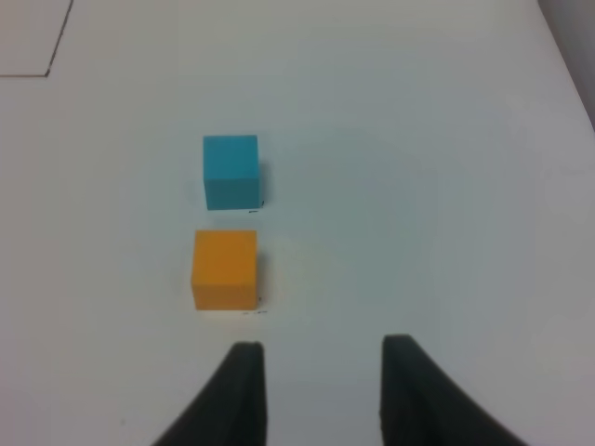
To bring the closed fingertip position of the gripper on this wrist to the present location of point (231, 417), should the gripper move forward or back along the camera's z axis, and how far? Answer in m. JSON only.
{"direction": "back", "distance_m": 0.034}

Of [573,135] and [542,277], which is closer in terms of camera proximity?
[542,277]

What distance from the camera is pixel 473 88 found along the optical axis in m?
0.535

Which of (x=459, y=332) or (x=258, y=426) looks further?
(x=459, y=332)

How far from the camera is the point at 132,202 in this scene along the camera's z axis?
43.6 cm

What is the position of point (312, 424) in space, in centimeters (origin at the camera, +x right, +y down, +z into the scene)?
(0.8, 12.3, 34.9)

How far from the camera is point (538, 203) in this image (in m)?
0.460

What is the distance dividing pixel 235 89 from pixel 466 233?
239 mm

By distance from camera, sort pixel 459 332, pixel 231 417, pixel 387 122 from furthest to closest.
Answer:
pixel 387 122 → pixel 459 332 → pixel 231 417

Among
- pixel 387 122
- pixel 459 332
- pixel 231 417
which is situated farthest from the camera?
pixel 387 122

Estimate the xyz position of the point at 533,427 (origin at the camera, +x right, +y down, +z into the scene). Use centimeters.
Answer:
(14.5, 12.7, 35.6)

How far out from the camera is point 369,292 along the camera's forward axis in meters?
0.404

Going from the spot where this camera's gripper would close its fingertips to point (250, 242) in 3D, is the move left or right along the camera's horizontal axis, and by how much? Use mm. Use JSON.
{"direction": "left", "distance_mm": 35}

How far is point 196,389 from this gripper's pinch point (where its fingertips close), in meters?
0.258

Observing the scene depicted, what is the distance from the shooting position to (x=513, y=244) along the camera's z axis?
43.6 centimetres

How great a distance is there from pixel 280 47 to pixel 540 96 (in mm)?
250

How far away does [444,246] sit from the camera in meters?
0.431

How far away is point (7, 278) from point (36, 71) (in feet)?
0.700

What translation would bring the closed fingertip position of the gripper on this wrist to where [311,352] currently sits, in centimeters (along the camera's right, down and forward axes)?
(0.6, 5.6, 25.6)

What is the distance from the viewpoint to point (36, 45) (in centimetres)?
53.1

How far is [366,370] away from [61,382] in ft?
0.630

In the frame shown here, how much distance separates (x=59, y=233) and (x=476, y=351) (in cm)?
30.6

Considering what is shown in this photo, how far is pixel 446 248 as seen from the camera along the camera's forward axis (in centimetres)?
43.0

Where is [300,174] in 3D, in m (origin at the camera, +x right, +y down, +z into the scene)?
(0.001, -0.041, 0.463)

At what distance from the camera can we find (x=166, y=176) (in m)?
0.452

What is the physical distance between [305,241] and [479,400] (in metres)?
0.161

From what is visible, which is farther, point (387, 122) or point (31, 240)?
point (387, 122)
